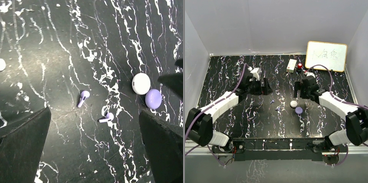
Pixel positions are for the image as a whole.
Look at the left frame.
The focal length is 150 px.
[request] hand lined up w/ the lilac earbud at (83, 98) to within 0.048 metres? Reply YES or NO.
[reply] NO.
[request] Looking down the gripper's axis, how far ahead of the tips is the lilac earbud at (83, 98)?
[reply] 0.082 metres.
